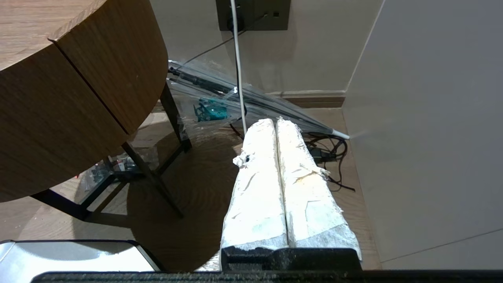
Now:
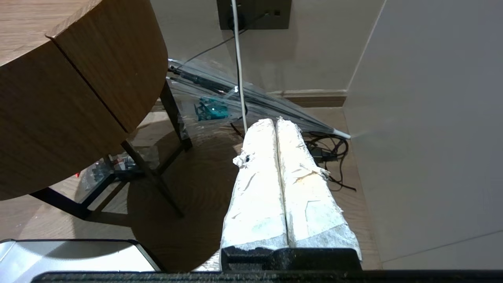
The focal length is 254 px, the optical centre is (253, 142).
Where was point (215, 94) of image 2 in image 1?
[214, 95]
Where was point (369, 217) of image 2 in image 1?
[368, 217]
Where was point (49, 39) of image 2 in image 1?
[52, 42]
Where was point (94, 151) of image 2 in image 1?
[95, 153]
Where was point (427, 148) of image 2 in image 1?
[425, 149]
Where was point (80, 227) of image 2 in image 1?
[79, 228]
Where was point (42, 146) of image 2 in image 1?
[44, 147]
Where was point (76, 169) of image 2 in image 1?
[77, 170]
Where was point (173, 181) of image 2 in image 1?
[172, 182]
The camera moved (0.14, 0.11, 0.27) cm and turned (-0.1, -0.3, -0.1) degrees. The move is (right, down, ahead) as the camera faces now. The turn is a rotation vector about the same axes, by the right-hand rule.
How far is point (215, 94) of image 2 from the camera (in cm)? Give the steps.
Match in image 1: (214, 95)
Lens distortion: small
With the camera's turn undone = (214, 95) rotated by (0.1, 0.3, 0.1) degrees = (215, 95)
Disparity in y = 95 − 94 = 1 px, too small to triangulate
Depth ≈ 75.5 cm
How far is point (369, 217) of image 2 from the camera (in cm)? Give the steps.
Match in image 1: (368, 217)
Lens distortion: small
With the camera's turn undone = (368, 217) rotated by (0.1, 0.3, 0.1) degrees = (369, 217)
Disparity in x = 369 − 369 = 0 px, too small to triangulate
Depth ≈ 70.7 cm
